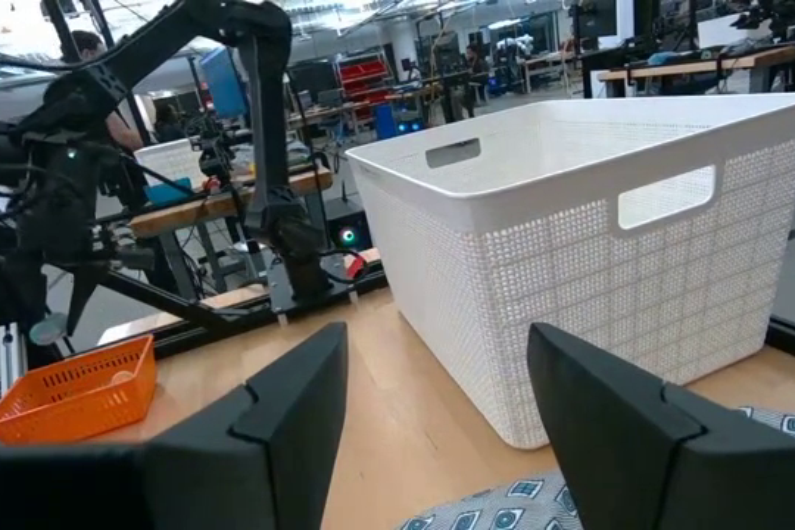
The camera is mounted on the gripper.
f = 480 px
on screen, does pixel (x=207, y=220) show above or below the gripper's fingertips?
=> Pixel (x=207, y=220) appears above the gripper's fingertips in the picture.
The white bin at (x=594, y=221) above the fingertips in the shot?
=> Yes.
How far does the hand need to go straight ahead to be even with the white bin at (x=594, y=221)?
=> 19.9 centimeters along the approach axis.
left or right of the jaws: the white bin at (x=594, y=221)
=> Pretty sure it's right.
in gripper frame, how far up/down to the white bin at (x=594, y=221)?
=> Move the gripper 2.7 centimeters down.
